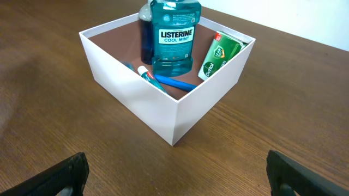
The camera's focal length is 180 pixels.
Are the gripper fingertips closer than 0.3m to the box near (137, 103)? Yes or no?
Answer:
Yes.
